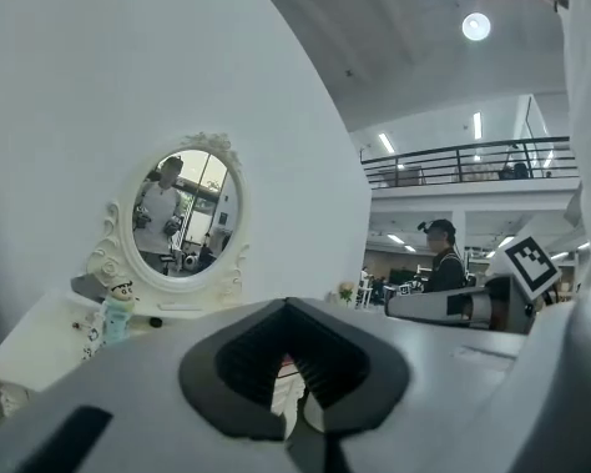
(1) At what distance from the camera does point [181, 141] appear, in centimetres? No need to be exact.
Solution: 62 centimetres
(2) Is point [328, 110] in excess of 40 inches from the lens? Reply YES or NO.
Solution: YES
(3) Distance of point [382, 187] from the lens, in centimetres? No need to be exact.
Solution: 365 centimetres
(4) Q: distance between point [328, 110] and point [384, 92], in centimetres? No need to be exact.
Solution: 379 centimetres
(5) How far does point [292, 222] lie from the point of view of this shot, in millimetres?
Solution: 1115 millimetres
